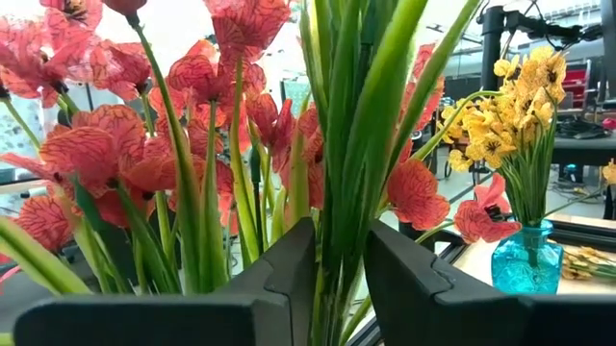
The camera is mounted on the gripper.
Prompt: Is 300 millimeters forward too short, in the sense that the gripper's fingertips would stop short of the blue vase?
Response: No

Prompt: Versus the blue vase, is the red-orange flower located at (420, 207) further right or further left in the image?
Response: Left

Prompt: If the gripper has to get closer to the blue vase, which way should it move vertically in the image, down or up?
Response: Down

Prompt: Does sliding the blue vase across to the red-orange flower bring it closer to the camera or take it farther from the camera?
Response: Closer

